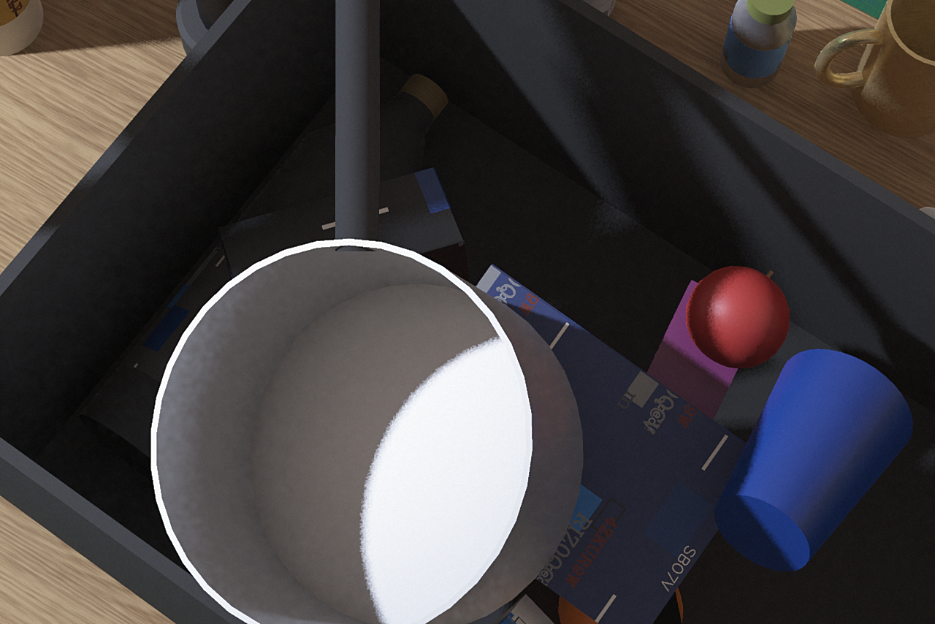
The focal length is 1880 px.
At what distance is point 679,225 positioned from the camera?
1.228 metres

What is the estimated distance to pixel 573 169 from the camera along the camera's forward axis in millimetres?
1259

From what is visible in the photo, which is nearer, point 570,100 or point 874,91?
point 570,100

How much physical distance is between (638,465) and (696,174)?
209mm

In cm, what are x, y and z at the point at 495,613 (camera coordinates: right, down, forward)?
(1.8, 18.8, 117.4)

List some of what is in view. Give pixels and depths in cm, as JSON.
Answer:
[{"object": "mug", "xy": [891, 69], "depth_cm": 122.6}]

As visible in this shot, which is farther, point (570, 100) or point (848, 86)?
point (848, 86)

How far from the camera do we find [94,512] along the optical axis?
970 mm

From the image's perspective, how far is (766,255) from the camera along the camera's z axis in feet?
3.885

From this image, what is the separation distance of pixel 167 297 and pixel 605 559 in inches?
14.71

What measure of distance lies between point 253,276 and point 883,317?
1.365 feet

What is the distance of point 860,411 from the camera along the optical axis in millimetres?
986

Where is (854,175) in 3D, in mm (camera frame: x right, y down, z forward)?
(214, -75, 1042)

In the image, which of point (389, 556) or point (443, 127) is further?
point (443, 127)

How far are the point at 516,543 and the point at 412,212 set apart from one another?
251 millimetres

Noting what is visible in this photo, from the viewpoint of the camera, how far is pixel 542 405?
3.026 feet

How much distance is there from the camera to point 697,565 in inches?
46.72

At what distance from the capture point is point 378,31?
935mm
